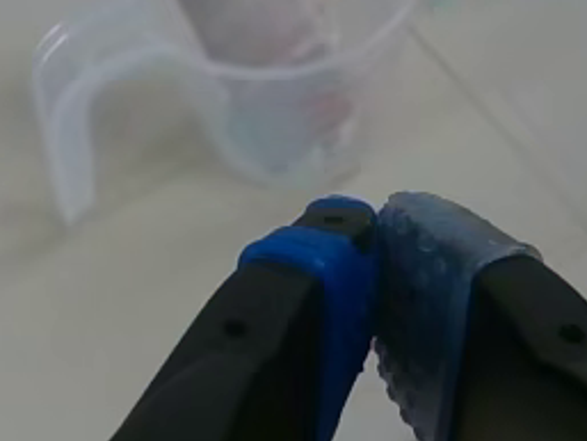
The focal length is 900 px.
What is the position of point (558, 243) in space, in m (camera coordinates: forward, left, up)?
(0.334, -0.098, -0.008)

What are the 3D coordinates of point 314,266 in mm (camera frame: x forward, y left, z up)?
(106, -2, -5)

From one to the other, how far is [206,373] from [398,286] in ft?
0.143

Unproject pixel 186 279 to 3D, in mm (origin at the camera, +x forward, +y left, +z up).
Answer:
(327, 39, -21)

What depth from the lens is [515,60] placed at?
371 mm

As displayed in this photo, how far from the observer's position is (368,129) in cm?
35.6

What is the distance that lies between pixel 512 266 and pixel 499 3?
30.4 centimetres

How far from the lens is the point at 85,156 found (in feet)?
1.012

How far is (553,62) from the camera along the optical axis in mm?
371

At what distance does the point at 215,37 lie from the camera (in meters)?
0.310

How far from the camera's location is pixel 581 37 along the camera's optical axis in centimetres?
37.6

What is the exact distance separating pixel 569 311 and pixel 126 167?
0.272 meters

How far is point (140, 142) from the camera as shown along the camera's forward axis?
35.3cm

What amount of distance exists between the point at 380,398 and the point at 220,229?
3.39 inches

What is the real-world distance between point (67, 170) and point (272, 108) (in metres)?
0.074

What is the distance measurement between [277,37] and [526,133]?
0.107 m

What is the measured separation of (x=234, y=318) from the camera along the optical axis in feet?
0.311

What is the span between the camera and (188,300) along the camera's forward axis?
0.324m
